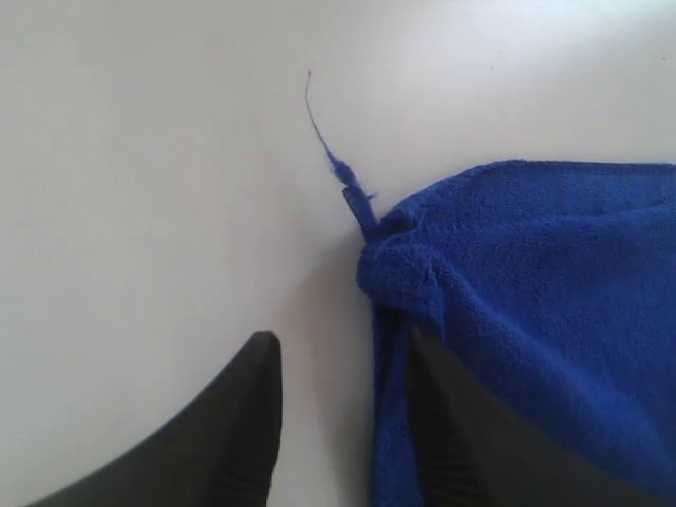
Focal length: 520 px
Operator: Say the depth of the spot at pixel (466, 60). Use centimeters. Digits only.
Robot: 23.9
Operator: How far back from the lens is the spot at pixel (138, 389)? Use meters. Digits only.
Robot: 0.156
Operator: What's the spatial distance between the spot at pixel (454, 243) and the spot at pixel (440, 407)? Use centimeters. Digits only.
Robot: 9.6
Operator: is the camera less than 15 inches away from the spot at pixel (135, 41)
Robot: yes
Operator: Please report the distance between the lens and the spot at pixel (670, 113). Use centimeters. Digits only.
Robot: 29.2
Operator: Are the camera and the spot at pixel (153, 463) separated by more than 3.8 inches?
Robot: no
